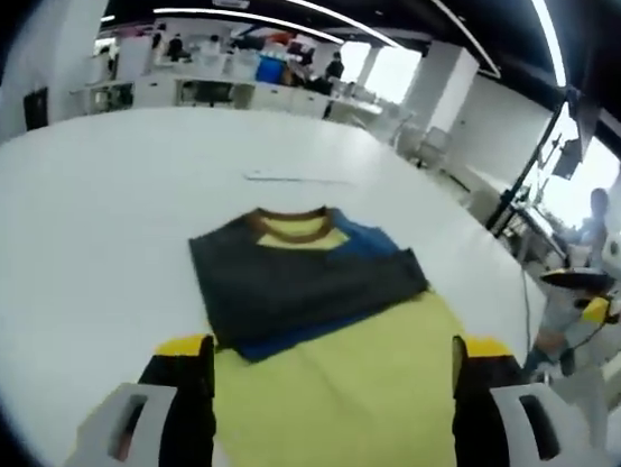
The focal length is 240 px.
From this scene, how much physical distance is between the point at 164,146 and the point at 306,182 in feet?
1.229

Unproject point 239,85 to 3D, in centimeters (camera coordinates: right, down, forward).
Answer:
(-89.4, -176.7, 238.7)

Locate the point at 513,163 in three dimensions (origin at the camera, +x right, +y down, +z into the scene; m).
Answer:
(3.880, -1.403, 3.194)

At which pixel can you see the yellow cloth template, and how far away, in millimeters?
[344, 412], 179 millimeters

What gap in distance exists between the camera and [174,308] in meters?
0.218

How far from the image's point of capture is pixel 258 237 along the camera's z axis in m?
0.330

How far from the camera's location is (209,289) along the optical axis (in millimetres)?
244

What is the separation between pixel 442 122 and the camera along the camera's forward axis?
11.815 ft

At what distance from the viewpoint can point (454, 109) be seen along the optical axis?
135.90 inches

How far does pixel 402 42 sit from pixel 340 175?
6.570 metres

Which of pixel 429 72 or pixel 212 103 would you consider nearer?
pixel 212 103

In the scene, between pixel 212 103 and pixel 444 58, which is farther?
pixel 444 58

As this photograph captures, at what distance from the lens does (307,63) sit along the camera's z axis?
13.181ft

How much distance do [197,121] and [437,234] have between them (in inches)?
31.16

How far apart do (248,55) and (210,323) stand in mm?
2434

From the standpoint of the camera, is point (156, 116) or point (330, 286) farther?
point (156, 116)

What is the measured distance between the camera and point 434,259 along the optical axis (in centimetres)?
42.6

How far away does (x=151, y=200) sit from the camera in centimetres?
33.1
